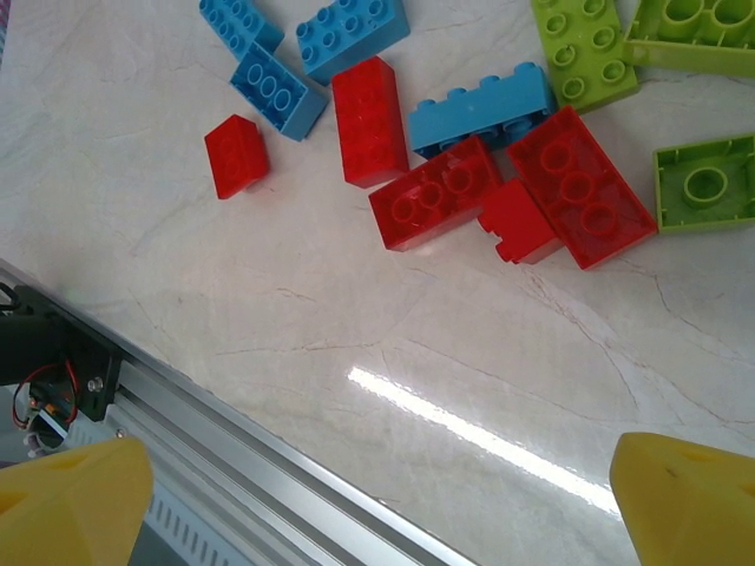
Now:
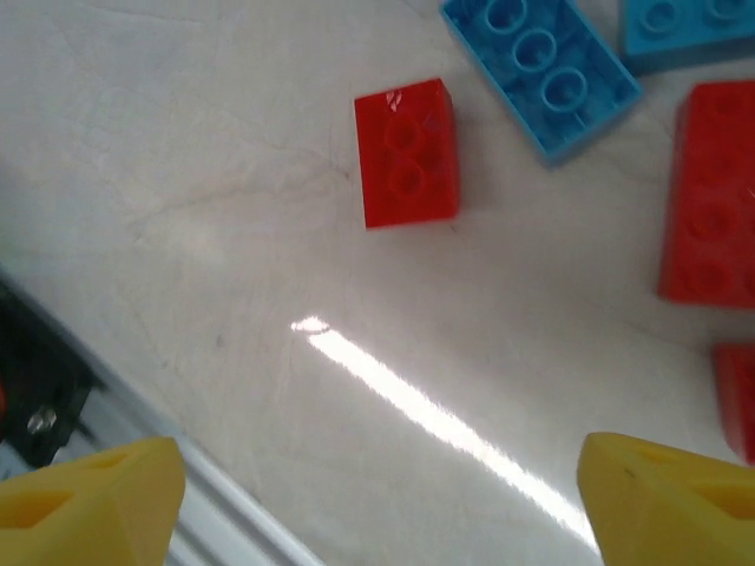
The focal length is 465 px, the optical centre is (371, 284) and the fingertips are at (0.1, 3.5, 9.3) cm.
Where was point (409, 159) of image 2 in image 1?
[232, 158]
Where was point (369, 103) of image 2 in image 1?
[210, 137]
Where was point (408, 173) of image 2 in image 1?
[232, 164]
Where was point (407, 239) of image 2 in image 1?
[253, 205]
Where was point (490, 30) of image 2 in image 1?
[248, 84]
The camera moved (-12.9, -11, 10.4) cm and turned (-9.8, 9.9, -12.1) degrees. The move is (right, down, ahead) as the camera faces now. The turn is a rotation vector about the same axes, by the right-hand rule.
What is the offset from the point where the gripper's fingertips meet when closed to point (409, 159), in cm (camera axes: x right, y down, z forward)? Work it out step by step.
Match in image 1: (232, 158)
Lens distortion: small
Corrected for the turn = (232, 158) rotated by (9.8, -9.9, 12.1) degrees = (169, 15)
Parallax in x = 169 - 409 = -240 px
Pixels from centre = 169 - 371 = -202 px
Depth = (focal length * move right - pixels from centre * move ahead) / parallax = (465 * (-12.9) - (-202) * 10.4) / (-240) = (-5998.5 - (-2100.8)) / (-240) = -3897.7 / (-240) = 16.2 cm
Right of the camera = (x - centre x) * depth / focal length = (409 - 371) * 16.2 / 465 = 1.3 cm
Down from the camera = (y - centre y) * depth / focal length = (159 - 284) * 16.2 / 465 = -4.4 cm
Offset = (right, down, depth) - fingertips = (1.3, -4.4, 16.2) - (0.1, 3.5, 9.3) = (1.2, -7.9, 6.9) cm
Between the fingers? no
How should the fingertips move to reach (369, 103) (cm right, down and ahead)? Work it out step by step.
Match in image 1: (210, 137)
Lens distortion: small
Corrected for the turn = (210, 137) rotated by (9.8, -9.9, 12.1) degrees = (146, -18)
Parallax in x = 146 - 369 = -223 px
Pixels from centre = 146 - 371 = -225 px
Depth = (focal length * move right - pixels from centre * move ahead) / parallax = (465 * (-12.9) - (-225) * 10.4) / (-223) = (-5998.5 - (-2340)) / (-223) = -3658.5 / (-223) = 16.4 cm
Right of the camera = (x - centre x) * depth / focal length = (369 - 371) * 16.4 / 465 = -0.1 cm
Down from the camera = (y - centre y) * depth / focal length = (103 - 284) * 16.4 / 465 = -6.4 cm
Offset = (right, down, depth) - fingertips = (-0.1, -6.4, 16.4) - (0.1, 3.5, 9.3) = (-0.2, -9.9, 7.1) cm
Between the fingers? no
